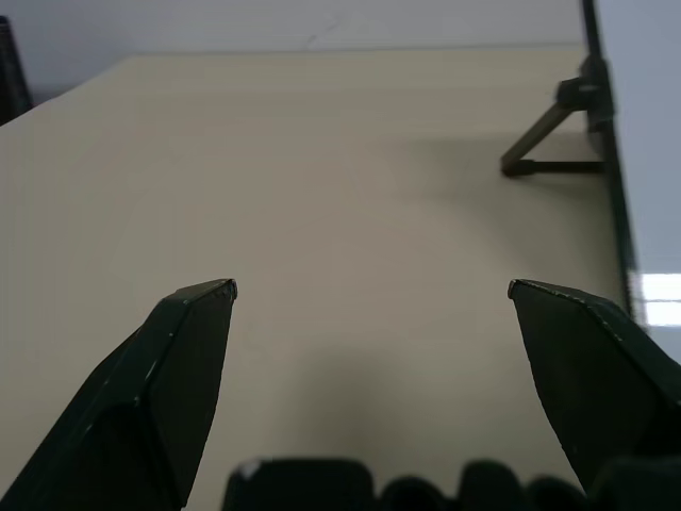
Of the two, the surface at x=615, y=114 and the surface at x=213, y=382, the farther is the surface at x=615, y=114.
The surface at x=616, y=203 sits 177 mm from the camera.
Looking through the camera, the surface at x=189, y=344 is about 72 mm away.
The camera sees the surface at x=198, y=351 at a depth of 76 mm.
The surface at x=615, y=114 and the surface at x=607, y=117 are 5 mm apart.
The scene depth at the surface at x=660, y=245 is 168 mm.
The distance from the camera to the surface at x=607, y=117 is 190 mm.
